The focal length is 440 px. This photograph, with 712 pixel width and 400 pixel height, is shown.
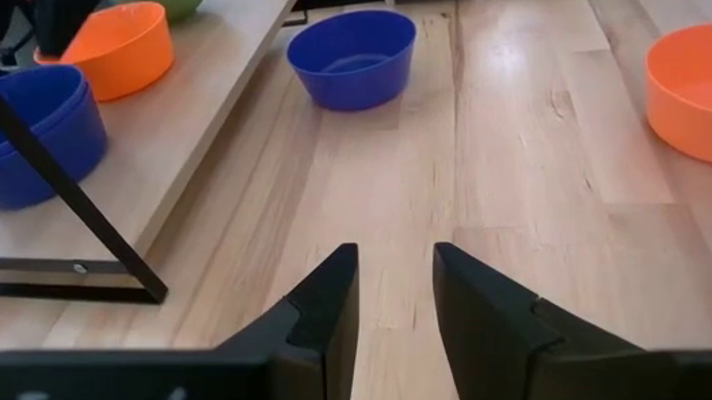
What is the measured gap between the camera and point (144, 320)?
0.279m

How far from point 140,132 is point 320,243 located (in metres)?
0.180

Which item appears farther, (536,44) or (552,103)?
(536,44)

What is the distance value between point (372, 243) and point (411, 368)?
0.087 meters

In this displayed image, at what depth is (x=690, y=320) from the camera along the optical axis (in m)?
0.219

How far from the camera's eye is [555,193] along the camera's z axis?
290 millimetres

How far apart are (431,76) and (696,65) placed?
0.205 metres

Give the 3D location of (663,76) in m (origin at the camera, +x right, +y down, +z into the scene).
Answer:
(0.227, -0.091, 0.317)

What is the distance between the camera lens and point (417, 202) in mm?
306

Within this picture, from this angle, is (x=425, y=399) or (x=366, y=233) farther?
(x=366, y=233)

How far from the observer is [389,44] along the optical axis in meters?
0.432

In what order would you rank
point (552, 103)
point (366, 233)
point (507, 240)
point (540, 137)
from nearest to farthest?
point (507, 240), point (366, 233), point (540, 137), point (552, 103)

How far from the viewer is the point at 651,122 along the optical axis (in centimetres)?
30.9

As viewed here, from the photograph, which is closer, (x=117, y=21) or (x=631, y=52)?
(x=631, y=52)

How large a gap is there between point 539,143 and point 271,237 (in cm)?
20.8

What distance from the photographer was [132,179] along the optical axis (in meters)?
0.309

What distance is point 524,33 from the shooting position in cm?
44.0

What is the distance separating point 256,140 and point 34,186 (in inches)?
6.60

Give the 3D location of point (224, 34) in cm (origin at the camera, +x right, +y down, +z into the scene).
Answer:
(-13.8, -17.4, 45.8)

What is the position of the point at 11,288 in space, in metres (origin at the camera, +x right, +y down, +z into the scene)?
(-0.253, 0.065, 0.322)

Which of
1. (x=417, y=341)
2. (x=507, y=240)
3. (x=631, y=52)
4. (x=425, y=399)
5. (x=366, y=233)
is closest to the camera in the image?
(x=425, y=399)

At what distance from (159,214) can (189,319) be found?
7.0cm

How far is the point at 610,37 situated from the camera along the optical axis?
0.408m
